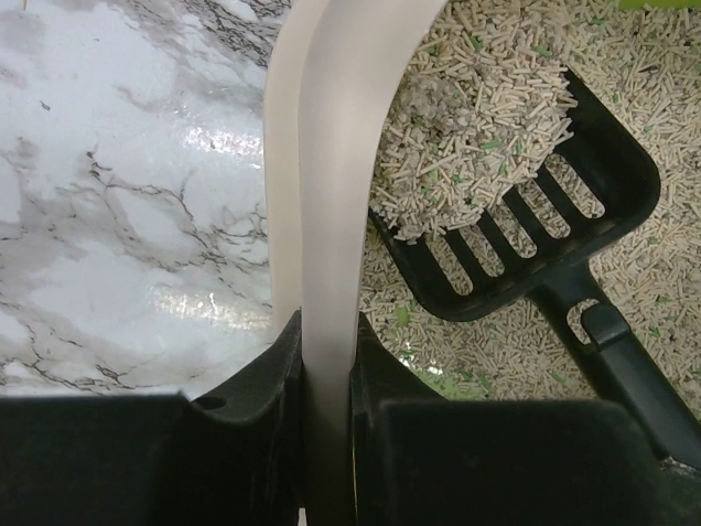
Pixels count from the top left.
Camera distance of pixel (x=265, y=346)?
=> 245 mm
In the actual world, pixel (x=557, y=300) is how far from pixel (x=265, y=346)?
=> 155 mm
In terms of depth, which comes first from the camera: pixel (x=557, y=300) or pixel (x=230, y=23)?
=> Pixel (x=557, y=300)
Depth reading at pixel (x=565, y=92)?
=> 179 mm
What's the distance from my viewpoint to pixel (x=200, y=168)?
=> 233 mm
